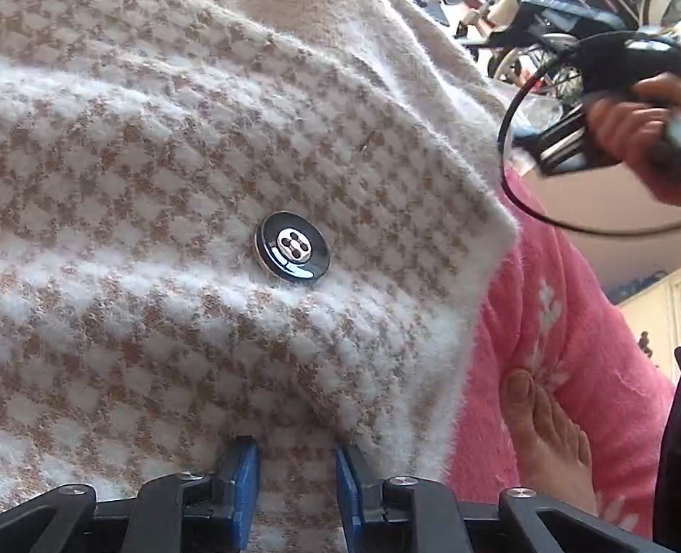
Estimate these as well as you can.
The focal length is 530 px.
1. So how far away from us is the beige-and-white houndstooth cardigan at <23, 261> in this picture in centimetres?
11.9 cm
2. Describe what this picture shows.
A gripper's two jaws reach over fuzzy checked fabric with a dark button on it, while a bare foot, pink fabric and a hand holding a black device with a cable are visible on the right.
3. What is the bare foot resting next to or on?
Pink fabric with pale patterns
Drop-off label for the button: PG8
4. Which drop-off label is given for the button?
The drop-off label for the button is PG8.
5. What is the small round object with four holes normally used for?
It is normally used to fasten clothing.
6. Say whether the spot at <208, 112> sits closer to the lens than the spot at <9, 466> does. True or false?
false
